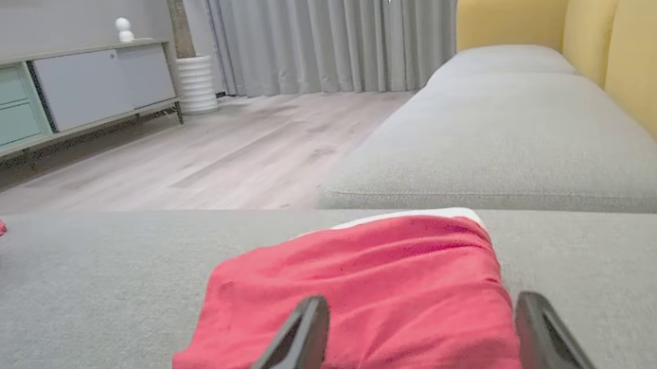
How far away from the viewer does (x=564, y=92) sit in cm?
107.3

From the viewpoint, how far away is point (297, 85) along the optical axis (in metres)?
4.192

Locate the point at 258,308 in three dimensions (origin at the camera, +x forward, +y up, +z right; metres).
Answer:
(0.260, -0.068, -0.038)

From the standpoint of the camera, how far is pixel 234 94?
4.393 metres

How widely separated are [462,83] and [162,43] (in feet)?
7.827

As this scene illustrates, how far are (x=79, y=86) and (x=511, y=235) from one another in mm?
2660

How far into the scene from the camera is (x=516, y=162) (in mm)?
654

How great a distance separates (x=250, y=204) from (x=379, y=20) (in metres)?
2.554

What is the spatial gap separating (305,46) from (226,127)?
1280 mm

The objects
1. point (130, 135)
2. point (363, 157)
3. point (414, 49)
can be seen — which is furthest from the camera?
point (414, 49)

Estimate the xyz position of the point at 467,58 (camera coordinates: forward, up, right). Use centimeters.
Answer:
(224.0, 59.1, 65.0)

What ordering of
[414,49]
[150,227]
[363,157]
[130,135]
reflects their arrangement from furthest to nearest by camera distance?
[414,49], [130,135], [363,157], [150,227]

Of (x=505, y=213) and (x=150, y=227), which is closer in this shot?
(x=505, y=213)

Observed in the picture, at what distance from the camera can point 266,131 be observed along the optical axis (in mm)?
2859

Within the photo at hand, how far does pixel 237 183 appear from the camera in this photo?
198.5 centimetres

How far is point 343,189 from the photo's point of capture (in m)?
0.699

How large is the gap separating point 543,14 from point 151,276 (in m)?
2.719

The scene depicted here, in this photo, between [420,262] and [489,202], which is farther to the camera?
[489,202]

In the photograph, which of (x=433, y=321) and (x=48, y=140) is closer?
(x=433, y=321)

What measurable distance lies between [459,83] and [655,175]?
2.547 feet

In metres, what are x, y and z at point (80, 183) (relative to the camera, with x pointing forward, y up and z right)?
(2.265, -0.009, -1.061)

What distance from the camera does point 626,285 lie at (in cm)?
28.4

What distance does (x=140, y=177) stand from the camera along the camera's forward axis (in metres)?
2.224
